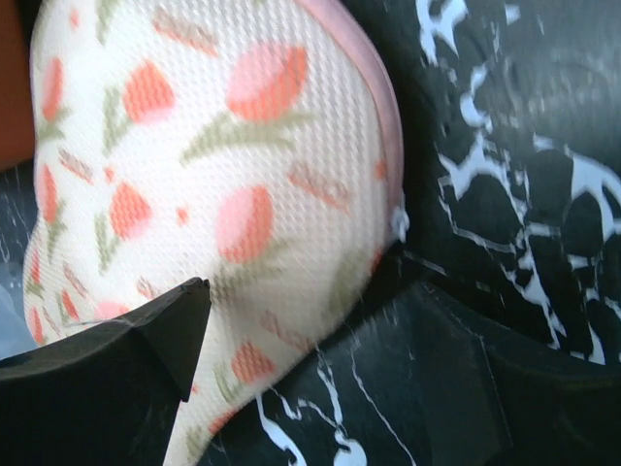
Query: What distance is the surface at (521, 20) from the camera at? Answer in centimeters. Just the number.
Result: 11.9
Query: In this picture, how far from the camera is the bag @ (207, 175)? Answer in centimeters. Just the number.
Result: 14.3
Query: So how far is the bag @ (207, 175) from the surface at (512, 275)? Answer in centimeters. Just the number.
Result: 10.6
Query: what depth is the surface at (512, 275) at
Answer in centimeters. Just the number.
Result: 13.2
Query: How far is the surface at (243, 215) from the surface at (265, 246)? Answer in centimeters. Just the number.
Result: 1.3
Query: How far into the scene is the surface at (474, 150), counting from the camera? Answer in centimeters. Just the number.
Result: 13.3
